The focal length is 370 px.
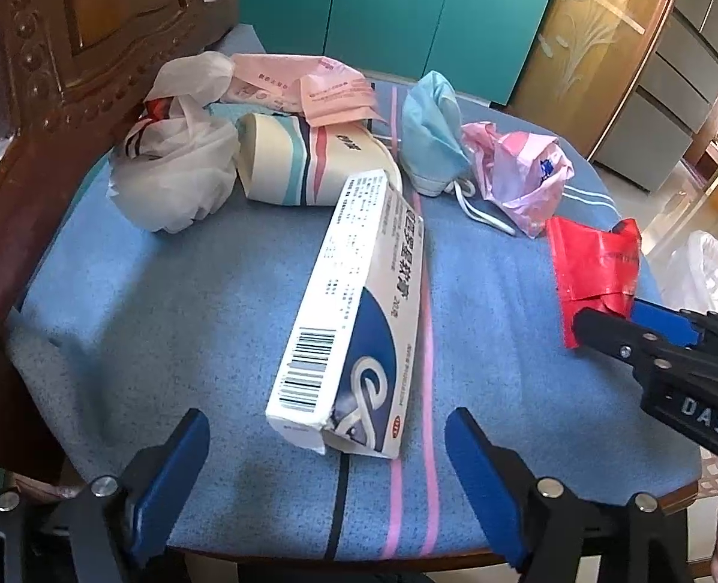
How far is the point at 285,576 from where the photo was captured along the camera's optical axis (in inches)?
10.39

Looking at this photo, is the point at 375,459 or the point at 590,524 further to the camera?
the point at 375,459

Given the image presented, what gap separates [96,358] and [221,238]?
9.1 cm

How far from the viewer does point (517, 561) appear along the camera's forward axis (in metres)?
0.06

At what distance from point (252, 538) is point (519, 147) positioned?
24.1cm

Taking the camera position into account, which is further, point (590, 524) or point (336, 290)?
point (336, 290)

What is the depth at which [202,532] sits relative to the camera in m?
0.10

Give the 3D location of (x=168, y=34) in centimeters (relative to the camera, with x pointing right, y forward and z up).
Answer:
(-11.4, 16.8, 16.7)

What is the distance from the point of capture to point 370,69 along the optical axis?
1375 millimetres

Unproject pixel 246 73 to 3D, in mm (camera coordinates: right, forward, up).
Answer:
(-81, 236, 169)

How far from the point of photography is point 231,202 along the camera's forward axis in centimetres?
20.4

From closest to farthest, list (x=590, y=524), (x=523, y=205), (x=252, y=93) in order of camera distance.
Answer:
(x=590, y=524), (x=523, y=205), (x=252, y=93)

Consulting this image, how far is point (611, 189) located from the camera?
1.43 meters

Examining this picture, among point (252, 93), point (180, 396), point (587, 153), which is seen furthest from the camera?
point (587, 153)

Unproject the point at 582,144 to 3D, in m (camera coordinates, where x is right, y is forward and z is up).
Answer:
(0.764, 1.011, 0.508)

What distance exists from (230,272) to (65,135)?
10.5 centimetres

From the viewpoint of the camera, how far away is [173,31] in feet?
0.56

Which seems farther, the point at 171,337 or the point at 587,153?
the point at 587,153

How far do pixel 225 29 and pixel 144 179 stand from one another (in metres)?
0.21

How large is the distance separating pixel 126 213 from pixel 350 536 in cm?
17.7

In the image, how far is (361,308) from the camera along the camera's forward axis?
0.451ft

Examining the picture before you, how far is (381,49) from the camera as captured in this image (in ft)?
4.24

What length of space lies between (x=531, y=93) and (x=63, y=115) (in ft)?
5.50
